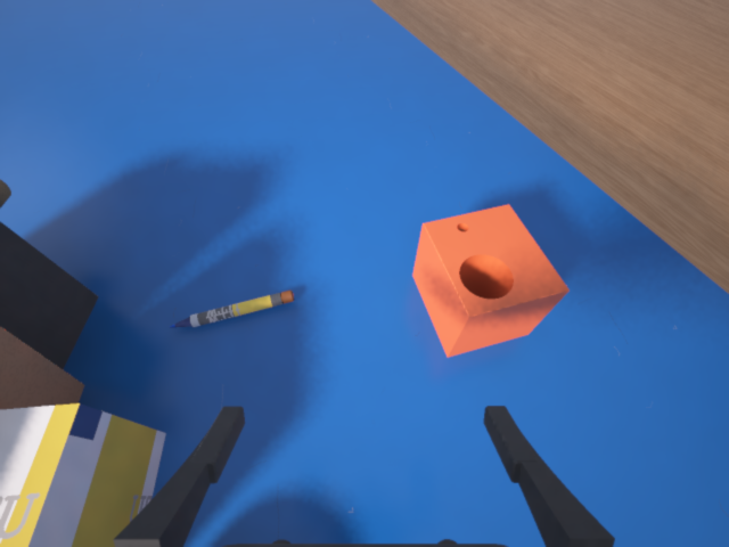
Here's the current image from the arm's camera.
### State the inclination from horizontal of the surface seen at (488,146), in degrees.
Approx. 0 degrees.

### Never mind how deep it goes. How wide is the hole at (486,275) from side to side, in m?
Approx. 0.03 m.

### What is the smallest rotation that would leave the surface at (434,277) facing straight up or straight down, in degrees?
Approx. 90 degrees.

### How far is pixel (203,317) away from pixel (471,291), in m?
Approx. 0.20 m.

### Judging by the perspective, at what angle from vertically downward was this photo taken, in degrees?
Approx. 33 degrees.

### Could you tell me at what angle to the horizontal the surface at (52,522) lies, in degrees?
Approx. 90 degrees.

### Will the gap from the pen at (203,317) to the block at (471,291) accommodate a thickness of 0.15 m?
No.

